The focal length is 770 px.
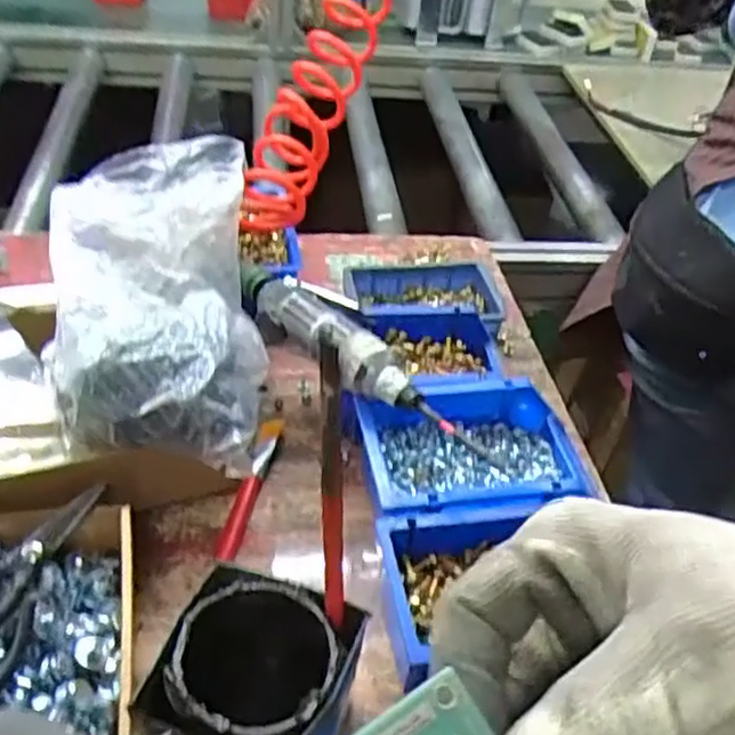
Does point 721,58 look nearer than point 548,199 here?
Yes

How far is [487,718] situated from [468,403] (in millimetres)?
427

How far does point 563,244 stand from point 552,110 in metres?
0.672

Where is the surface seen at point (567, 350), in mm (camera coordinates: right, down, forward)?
(267, -22, 1031)

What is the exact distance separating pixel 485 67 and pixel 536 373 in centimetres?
90.7

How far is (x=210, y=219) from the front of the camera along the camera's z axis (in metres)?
0.654

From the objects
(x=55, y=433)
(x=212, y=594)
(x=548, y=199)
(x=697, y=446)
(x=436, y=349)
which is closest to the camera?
(x=212, y=594)

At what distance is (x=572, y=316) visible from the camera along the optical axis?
0.947m

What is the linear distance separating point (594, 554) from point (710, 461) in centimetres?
89.0

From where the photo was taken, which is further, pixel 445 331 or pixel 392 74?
pixel 392 74

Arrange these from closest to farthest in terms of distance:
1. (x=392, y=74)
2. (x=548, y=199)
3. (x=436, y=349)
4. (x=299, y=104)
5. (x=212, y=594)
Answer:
(x=212, y=594), (x=436, y=349), (x=299, y=104), (x=392, y=74), (x=548, y=199)

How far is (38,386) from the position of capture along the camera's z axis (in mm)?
589

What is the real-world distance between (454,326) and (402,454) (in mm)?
150

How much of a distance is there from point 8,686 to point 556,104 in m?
1.383

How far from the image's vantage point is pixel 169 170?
65.5cm

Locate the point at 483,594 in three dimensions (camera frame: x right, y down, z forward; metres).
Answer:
(0.031, 0.061, 0.209)

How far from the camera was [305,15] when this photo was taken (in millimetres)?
1362

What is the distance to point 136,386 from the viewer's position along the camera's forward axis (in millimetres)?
515

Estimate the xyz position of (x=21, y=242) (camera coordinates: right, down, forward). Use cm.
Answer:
(-37.3, -13.5, 83.2)

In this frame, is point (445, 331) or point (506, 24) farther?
point (506, 24)

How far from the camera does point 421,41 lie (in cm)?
144.3

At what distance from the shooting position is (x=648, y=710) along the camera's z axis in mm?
170

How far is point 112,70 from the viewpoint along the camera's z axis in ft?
4.441
